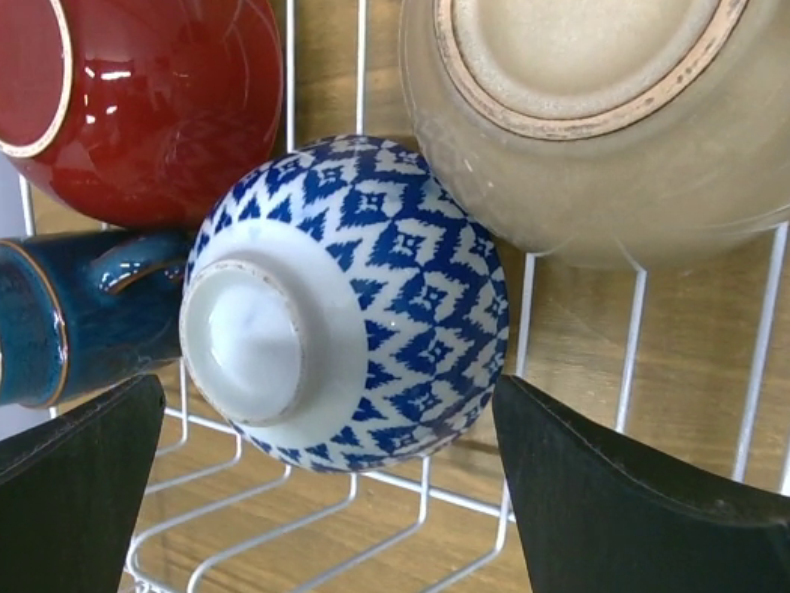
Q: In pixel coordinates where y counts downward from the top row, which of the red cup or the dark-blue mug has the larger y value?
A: The dark-blue mug
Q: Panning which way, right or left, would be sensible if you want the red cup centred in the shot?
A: Left
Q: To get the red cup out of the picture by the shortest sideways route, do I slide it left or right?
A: Left
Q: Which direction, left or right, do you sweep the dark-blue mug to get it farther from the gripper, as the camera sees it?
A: Left
